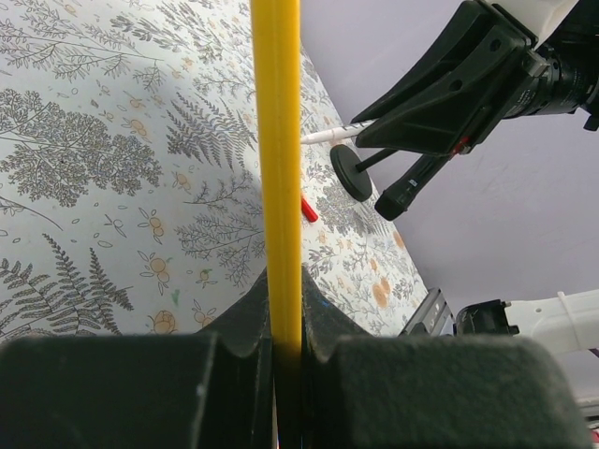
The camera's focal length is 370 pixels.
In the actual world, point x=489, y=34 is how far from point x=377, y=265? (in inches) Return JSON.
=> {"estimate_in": 16.1}
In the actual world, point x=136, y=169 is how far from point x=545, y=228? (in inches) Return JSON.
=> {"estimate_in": 27.9}
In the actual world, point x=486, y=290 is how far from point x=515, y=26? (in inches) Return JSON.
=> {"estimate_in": 24.4}
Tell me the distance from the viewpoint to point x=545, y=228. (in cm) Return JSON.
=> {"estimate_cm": 67.6}
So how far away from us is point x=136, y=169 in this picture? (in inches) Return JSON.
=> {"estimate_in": 11.7}
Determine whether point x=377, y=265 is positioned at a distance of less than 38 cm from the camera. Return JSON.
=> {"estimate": false}
